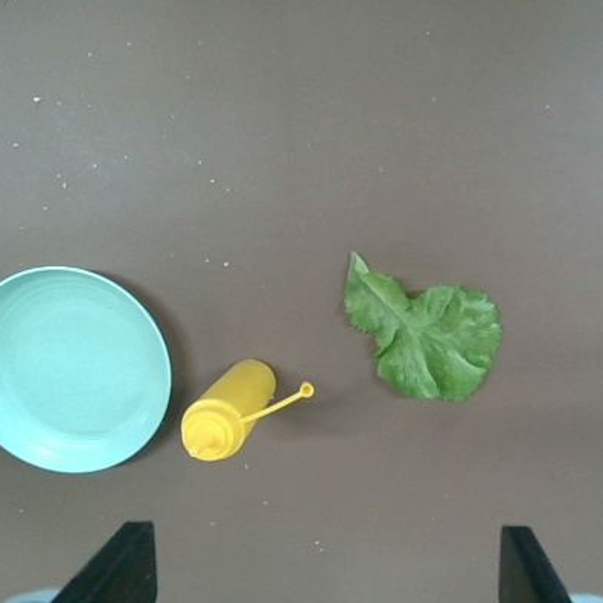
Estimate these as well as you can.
> Suppose the yellow squeeze bottle at pixel (221,417) and the green lettuce leaf swapped positions. From the camera's view, which side of the green lettuce leaf would the yellow squeeze bottle at pixel (221,417) sit on, right or left?
right
> If a divider were set up midway between the yellow squeeze bottle at pixel (221,417) and the green lettuce leaf, which compartment would the yellow squeeze bottle at pixel (221,417) end up in, from the camera's view: right or left?
left
